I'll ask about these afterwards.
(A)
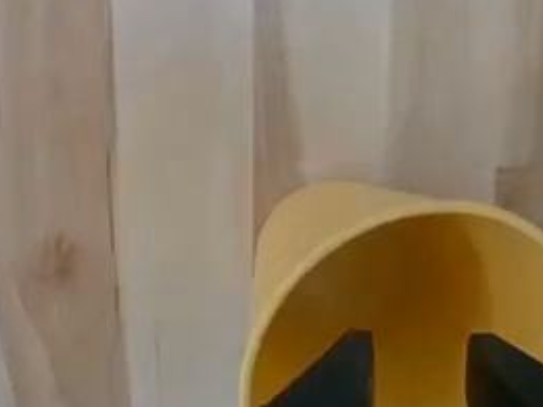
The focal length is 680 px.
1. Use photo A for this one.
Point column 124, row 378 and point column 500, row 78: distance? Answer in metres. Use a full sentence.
A straight line from point column 124, row 378 to point column 500, row 78 would be 0.172 m long.
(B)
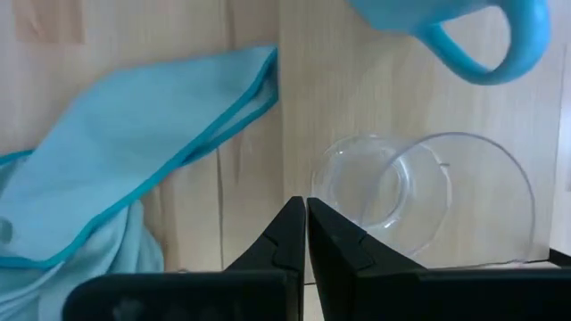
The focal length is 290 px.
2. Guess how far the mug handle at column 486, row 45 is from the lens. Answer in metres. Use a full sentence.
The mug handle at column 486, row 45 has a depth from the camera of 0.189 m.
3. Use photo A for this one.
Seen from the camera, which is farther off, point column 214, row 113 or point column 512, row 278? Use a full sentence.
Between point column 214, row 113 and point column 512, row 278, the more distant from the lens is point column 214, row 113.
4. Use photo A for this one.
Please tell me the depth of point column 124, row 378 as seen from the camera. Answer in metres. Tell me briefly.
The depth of point column 124, row 378 is 0.243 m.
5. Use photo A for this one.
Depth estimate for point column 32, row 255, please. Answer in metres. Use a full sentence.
The distance from the camera to point column 32, row 255 is 0.230 m.
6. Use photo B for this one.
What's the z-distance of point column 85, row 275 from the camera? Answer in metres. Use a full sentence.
Point column 85, row 275 appears at a camera distance of 0.179 m.
